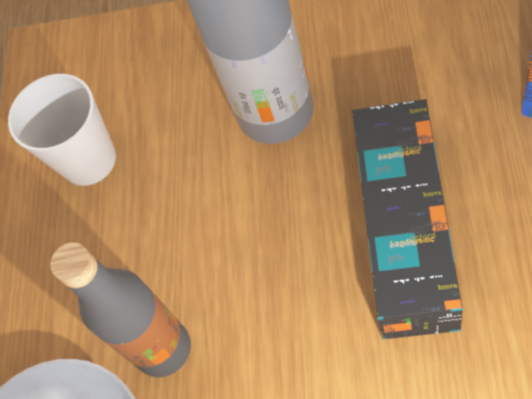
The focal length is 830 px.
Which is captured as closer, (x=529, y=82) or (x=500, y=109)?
(x=529, y=82)

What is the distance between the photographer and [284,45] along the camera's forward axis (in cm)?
77.2

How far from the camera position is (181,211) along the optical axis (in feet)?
2.90

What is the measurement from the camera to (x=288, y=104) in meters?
0.84

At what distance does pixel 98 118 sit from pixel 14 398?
0.948 ft

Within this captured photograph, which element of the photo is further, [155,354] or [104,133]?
[104,133]

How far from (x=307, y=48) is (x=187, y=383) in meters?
0.40

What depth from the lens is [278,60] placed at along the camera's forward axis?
779 mm

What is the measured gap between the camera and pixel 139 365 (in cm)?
76.9

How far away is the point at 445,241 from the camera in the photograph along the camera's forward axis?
744 mm

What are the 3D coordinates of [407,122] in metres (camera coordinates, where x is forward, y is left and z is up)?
(0.804, -0.138, 0.075)

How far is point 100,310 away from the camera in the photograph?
0.66m

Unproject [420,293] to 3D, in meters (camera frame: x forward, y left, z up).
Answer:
(0.727, -0.135, -0.082)

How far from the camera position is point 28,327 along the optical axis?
33.75 inches

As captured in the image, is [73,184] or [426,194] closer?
[426,194]

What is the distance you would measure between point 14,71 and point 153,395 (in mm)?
451

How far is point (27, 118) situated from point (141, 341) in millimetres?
300

